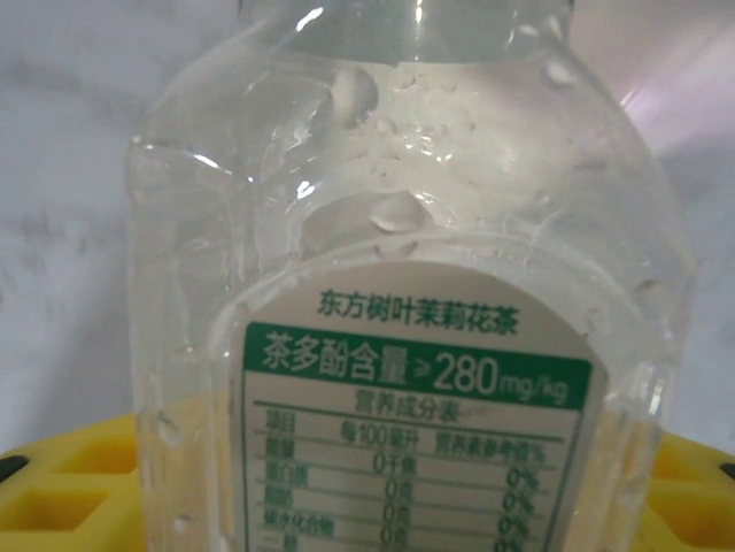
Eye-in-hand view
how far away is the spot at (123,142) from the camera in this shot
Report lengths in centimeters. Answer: 36.2 cm
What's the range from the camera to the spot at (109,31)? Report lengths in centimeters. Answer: 37.6 cm
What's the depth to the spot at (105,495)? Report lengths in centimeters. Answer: 5.9 cm
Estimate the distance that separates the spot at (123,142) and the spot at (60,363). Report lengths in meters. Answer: 0.179 m
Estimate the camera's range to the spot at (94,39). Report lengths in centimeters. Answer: 37.2 cm
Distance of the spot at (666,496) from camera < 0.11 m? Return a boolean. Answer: True
